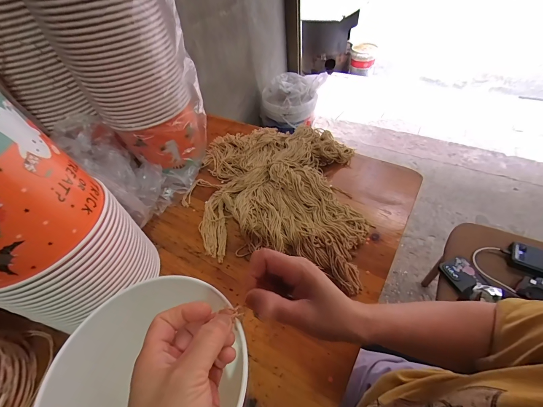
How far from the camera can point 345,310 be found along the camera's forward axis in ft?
0.777

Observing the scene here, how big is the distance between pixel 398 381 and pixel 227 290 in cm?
28.6

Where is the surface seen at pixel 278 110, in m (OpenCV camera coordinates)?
(0.035, -0.494, 1.354)

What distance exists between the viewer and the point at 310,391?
0.972ft

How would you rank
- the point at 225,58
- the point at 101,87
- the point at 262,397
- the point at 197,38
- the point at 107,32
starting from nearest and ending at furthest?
the point at 262,397 < the point at 107,32 < the point at 101,87 < the point at 197,38 < the point at 225,58

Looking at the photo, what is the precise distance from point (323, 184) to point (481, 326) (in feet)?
0.901

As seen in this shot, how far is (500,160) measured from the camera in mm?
1428

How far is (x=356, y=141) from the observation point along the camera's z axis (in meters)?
1.662

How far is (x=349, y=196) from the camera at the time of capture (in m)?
0.477

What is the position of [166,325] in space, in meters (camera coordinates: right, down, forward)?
(-0.084, 0.097, 0.203)

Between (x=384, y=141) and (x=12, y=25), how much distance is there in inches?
65.77

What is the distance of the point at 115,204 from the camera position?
350mm

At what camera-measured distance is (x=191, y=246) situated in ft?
1.441

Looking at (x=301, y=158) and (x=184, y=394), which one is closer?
(x=184, y=394)

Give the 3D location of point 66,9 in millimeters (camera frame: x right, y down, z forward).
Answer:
(-269, -255, 334)

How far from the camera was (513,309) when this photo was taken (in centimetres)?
28.2

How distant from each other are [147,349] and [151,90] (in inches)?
15.62

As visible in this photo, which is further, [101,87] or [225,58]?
[225,58]

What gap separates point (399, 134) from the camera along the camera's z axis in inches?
63.50

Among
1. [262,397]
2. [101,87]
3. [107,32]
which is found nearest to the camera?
[262,397]

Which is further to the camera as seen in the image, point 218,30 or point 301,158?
point 218,30

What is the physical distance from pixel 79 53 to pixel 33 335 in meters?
0.411

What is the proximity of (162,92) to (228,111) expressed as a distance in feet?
3.091
